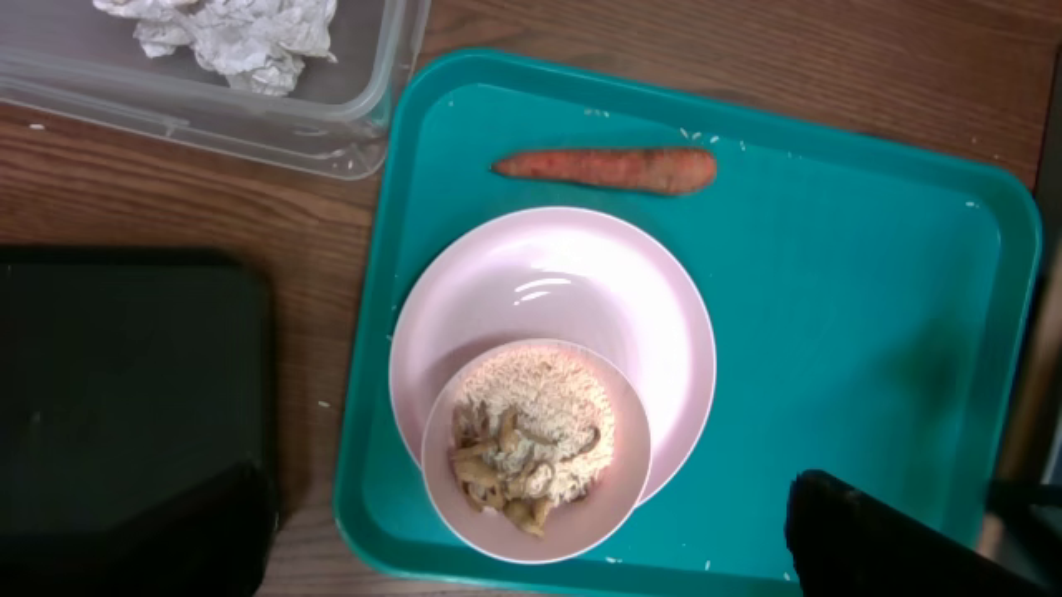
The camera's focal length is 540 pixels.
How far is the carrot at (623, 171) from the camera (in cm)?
30.1
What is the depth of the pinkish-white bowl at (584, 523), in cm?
28.8
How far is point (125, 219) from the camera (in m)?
0.288
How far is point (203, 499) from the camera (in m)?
0.077
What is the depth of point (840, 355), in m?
0.345
